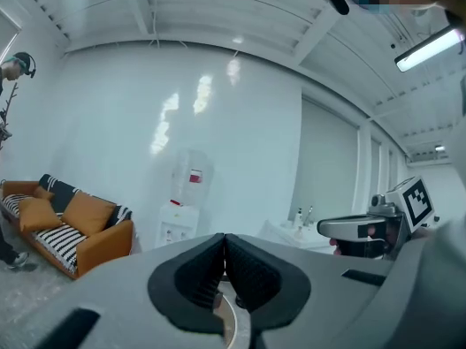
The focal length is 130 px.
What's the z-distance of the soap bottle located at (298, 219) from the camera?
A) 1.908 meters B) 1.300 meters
B)
